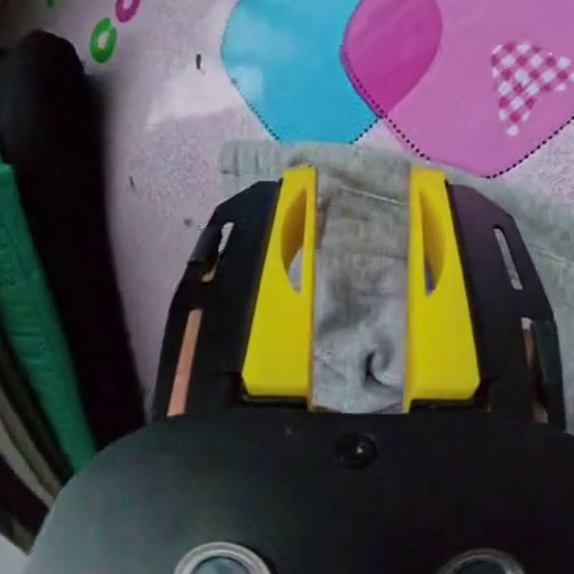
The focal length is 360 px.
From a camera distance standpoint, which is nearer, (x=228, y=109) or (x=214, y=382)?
(x=214, y=382)

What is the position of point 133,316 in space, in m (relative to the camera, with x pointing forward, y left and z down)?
(0.404, 0.174, 0.040)

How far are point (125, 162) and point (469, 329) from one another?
331mm

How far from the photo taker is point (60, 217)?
314 mm

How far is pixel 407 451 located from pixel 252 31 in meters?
0.25

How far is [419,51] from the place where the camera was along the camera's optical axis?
159 millimetres

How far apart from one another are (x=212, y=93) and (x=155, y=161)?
0.09m

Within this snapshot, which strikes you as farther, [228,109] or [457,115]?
[228,109]

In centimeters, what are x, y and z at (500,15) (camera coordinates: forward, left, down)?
(12.9, -11.2, -13.7)

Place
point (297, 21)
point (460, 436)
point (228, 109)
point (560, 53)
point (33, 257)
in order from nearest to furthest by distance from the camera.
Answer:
1. point (460, 436)
2. point (560, 53)
3. point (297, 21)
4. point (228, 109)
5. point (33, 257)

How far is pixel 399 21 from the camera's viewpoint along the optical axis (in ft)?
0.51

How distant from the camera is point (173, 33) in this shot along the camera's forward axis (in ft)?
0.77

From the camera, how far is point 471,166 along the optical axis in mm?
174

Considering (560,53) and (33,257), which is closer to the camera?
(560,53)

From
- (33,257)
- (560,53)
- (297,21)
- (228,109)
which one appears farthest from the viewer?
(33,257)

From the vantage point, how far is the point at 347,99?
191 millimetres

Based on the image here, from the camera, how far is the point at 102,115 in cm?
30.9

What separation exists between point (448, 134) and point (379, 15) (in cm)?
8.2

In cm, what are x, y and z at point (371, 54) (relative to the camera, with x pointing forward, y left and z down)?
(17.3, -4.7, -13.2)

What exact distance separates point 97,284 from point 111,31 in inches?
10.29

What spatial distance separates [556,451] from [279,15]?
25.2cm

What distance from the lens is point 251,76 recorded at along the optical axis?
216 mm

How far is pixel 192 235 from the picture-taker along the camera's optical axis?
30.1 centimetres
